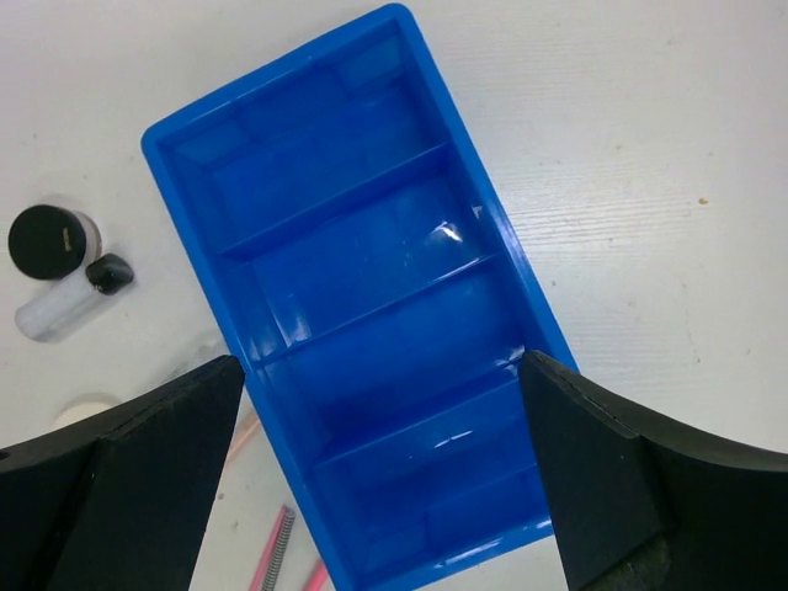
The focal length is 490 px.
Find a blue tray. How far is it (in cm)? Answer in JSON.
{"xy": [371, 286], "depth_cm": 38.6}
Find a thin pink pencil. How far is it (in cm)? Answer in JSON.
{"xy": [272, 541], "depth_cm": 39.8}
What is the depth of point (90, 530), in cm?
7.9
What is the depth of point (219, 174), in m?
0.391
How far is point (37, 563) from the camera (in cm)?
6.9
